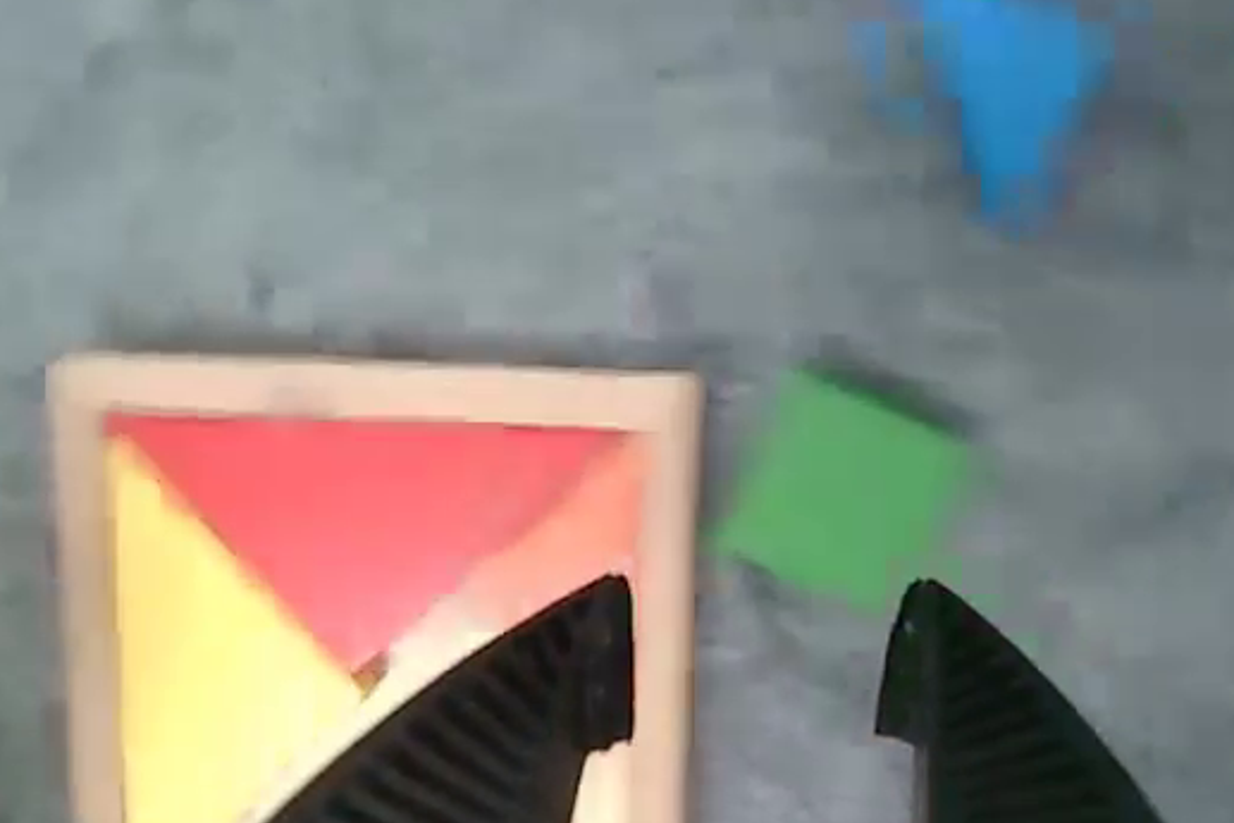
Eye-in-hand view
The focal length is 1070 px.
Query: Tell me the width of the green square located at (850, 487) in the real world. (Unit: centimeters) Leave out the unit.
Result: 3.5
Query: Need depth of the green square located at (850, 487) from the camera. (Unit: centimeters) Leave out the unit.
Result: 18.5
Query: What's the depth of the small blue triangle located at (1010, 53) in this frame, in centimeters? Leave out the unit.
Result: 17.3
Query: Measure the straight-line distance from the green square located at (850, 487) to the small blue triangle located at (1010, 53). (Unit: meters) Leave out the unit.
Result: 0.075
